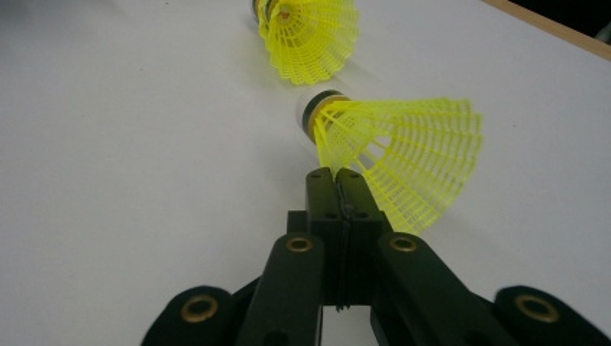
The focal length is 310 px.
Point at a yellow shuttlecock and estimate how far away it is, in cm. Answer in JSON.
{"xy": [309, 29], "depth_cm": 23.2}
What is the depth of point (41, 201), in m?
0.147
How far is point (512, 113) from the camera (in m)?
0.223
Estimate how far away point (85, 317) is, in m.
0.120
